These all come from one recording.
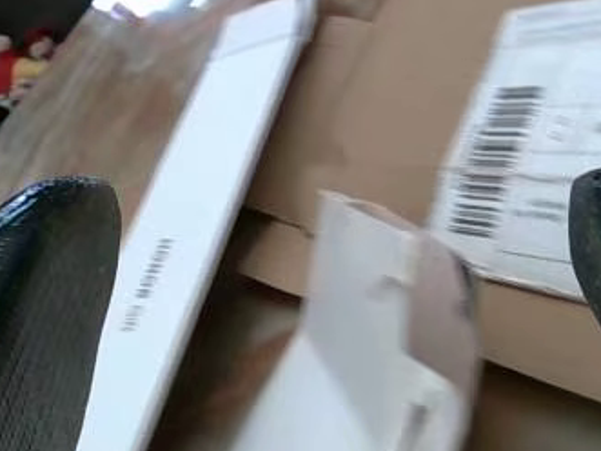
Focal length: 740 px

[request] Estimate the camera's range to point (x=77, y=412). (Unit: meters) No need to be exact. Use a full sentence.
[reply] In this image, the depth of point (x=77, y=412) is roughly 0.09 m.
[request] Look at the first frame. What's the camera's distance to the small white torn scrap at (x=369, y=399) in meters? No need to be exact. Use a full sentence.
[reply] Measured from the camera, the small white torn scrap at (x=369, y=399) is 0.18 m away.
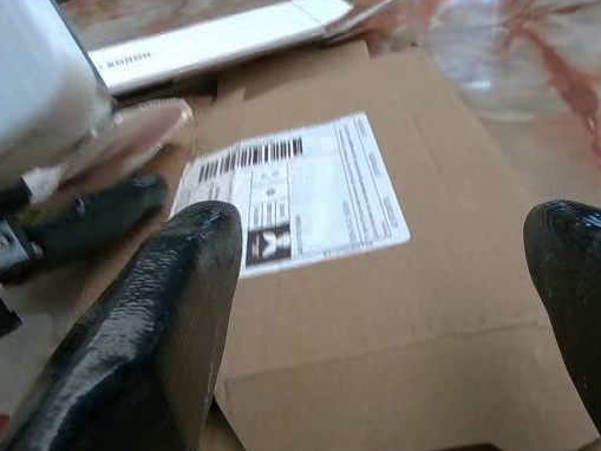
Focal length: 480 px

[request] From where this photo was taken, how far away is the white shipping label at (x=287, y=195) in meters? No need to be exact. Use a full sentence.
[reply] From the viewpoint of this photo, the white shipping label at (x=287, y=195) is 0.19 m away.
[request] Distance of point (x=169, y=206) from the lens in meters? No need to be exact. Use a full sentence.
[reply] The estimated depth of point (x=169, y=206) from the camera is 0.21 m.
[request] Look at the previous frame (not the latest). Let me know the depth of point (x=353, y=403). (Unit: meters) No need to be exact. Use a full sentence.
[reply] Point (x=353, y=403) appears at a camera distance of 0.19 m.
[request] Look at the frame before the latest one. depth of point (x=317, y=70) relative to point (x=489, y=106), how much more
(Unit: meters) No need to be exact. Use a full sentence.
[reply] Along the optical axis, point (x=317, y=70) lies beyond point (x=489, y=106) by 0.10 m.
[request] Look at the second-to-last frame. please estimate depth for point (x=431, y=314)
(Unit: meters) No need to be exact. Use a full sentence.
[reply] Point (x=431, y=314) appears at a camera distance of 0.17 m.
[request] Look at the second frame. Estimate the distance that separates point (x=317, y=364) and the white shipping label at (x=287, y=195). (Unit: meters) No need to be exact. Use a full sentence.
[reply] Point (x=317, y=364) and the white shipping label at (x=287, y=195) sit about 0.08 m from each other.
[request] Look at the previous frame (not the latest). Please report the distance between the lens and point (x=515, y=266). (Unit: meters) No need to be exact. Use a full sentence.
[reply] The camera's distance to point (x=515, y=266) comes out to 0.20 m.
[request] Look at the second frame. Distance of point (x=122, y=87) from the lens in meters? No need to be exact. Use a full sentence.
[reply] Point (x=122, y=87) lies at roughly 0.28 m from the camera.
